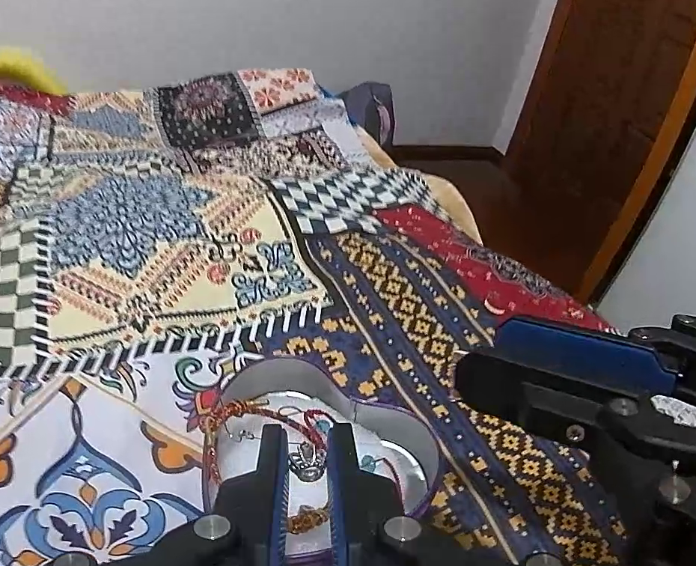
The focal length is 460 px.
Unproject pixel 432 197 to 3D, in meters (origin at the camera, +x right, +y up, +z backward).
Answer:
(0.102, 0.104, -0.543)

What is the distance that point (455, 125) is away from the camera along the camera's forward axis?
1976 millimetres

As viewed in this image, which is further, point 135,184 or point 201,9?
point 201,9

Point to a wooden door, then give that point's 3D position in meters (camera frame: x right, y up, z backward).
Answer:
[631,28], at (1.129, 1.024, -1.356)

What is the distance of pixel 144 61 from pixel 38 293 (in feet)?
3.95

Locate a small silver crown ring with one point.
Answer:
[307,463]

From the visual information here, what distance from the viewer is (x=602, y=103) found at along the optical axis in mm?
1573

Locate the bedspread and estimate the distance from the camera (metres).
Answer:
(159, 259), 0.268 metres

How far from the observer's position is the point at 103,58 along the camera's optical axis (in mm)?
1074

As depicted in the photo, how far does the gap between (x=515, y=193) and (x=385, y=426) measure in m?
2.06

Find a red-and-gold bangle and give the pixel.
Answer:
(236, 409)

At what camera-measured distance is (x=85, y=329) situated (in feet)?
0.74

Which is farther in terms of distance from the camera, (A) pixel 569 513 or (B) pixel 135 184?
(B) pixel 135 184

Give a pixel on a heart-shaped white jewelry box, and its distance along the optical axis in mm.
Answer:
(281,376), 205 mm

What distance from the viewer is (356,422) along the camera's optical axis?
0.20m

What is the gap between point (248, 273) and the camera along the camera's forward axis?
0.29 meters

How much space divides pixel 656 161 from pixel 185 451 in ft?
3.88

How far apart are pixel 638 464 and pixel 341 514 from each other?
62 millimetres

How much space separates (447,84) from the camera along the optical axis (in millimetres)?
1796

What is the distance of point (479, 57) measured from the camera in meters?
1.77

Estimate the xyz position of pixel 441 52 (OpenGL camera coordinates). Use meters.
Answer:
(0.385, 0.931, -1.666)

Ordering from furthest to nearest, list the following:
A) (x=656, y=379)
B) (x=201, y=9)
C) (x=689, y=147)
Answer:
1. (x=201, y=9)
2. (x=689, y=147)
3. (x=656, y=379)
